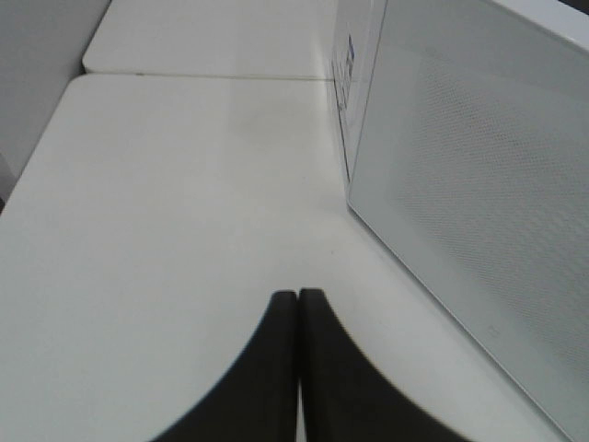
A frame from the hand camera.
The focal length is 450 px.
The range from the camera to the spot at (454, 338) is 37 centimetres.
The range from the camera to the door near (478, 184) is 30 centimetres.
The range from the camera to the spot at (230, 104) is 57 centimetres.
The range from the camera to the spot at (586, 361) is 28 centimetres.
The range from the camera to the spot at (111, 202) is 46 centimetres.
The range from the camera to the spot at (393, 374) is 35 centimetres.
